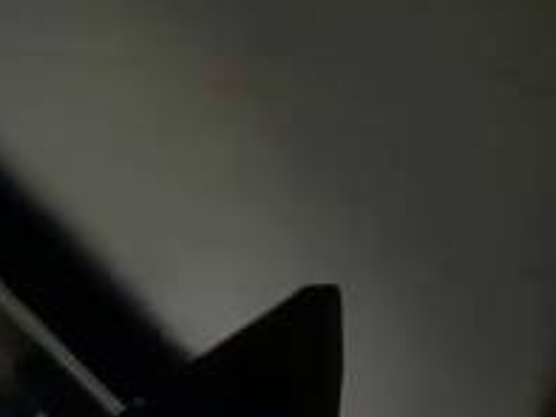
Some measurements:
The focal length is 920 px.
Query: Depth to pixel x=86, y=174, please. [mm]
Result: Estimated at 263 mm.
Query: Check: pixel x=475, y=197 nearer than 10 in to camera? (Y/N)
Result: Y.
